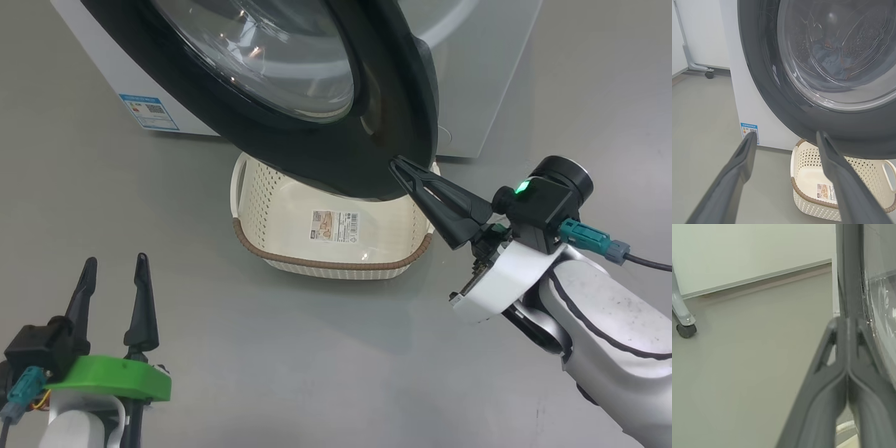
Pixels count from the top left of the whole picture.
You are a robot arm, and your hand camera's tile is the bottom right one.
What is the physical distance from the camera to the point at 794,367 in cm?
84.2

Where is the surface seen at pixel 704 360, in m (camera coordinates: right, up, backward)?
(-0.218, -0.063, -0.913)

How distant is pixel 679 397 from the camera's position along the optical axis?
31.58 inches

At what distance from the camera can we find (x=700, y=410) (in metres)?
0.76

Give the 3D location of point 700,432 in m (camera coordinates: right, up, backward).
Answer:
(-0.170, -0.198, -0.708)

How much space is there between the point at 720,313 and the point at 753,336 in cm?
21.1

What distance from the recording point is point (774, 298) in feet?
3.88

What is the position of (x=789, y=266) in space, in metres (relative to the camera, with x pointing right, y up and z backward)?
(0.019, 0.278, -1.218)

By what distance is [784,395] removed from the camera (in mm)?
763

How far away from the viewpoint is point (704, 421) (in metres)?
0.73

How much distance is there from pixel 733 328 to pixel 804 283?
0.38 m

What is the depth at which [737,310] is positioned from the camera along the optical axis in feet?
3.73

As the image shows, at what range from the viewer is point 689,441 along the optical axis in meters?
0.69

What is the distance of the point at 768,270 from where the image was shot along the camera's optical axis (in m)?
1.20
